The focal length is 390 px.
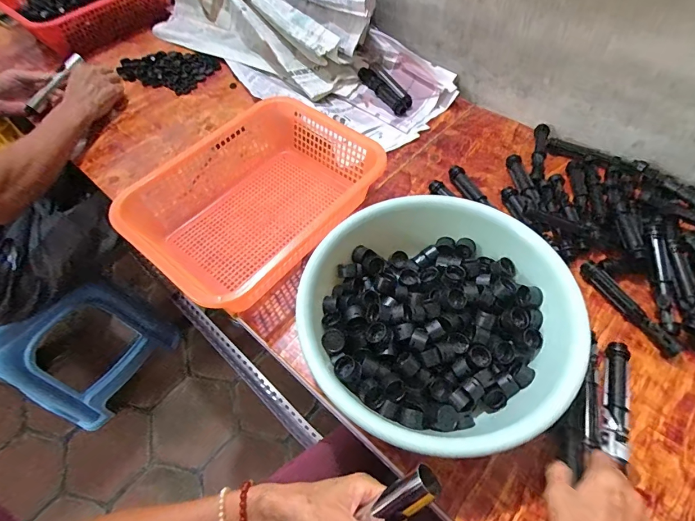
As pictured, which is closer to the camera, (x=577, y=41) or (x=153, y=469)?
(x=577, y=41)

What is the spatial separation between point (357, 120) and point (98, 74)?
21.19 inches

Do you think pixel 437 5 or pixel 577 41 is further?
pixel 437 5

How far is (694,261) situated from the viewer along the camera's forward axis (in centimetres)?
51.4

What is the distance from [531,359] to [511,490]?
0.139m

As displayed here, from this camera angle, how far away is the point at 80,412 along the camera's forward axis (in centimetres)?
108.0

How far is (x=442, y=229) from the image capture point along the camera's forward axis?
534 millimetres

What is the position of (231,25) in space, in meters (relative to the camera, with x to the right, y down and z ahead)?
(-0.269, -0.548, 0.916)

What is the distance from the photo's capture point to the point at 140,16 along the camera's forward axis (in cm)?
111.0

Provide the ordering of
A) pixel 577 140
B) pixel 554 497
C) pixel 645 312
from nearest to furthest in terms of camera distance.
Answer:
pixel 554 497 → pixel 645 312 → pixel 577 140

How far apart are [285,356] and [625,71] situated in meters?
0.638

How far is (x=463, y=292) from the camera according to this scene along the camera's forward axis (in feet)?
1.535

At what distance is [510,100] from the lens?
72.7cm

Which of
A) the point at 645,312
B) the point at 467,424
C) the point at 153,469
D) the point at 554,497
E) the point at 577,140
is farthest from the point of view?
the point at 153,469

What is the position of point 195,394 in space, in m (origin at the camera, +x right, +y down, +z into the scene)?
(-0.439, 0.388, 1.134)

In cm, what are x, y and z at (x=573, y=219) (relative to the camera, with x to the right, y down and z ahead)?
(33.4, -6.0, 58.0)

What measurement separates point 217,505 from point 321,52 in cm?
73.8

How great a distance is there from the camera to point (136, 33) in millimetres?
1098

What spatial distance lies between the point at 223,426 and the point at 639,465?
3.247 ft

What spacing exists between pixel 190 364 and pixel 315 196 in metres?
0.835

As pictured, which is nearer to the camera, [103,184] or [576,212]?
[576,212]

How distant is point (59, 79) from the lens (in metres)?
0.836

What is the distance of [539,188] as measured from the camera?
620 millimetres
